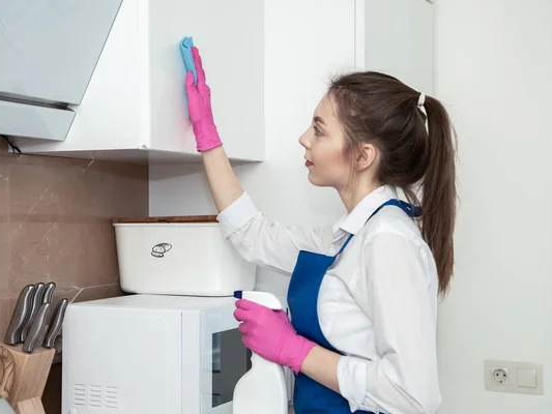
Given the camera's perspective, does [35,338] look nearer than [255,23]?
Yes

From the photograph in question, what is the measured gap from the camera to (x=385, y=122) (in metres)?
1.49

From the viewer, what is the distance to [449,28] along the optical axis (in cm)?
236

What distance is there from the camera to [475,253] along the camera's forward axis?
230 centimetres

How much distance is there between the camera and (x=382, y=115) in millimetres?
1496

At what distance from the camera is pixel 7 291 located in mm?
1709

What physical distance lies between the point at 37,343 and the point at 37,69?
55 cm

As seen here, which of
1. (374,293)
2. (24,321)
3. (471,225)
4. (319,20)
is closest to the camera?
(374,293)

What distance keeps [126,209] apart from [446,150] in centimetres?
93

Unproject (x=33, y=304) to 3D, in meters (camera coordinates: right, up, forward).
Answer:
(-0.49, -0.20, 1.62)

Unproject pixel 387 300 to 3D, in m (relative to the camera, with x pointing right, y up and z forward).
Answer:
(0.19, -0.16, 1.34)

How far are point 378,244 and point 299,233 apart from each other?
0.45 metres

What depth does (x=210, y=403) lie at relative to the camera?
1.66m

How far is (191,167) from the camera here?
2106mm

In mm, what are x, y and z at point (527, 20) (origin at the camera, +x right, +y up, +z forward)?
(708, 526, 2256)

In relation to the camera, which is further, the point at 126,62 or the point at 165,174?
the point at 165,174

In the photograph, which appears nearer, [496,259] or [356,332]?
[356,332]

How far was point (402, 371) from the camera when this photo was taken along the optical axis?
1319 mm

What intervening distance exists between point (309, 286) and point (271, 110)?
66cm

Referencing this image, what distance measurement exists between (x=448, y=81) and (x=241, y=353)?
1063 mm

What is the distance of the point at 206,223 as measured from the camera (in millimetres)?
1840

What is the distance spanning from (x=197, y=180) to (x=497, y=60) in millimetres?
929

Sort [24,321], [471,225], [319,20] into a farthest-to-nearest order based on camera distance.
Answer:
[471,225], [319,20], [24,321]
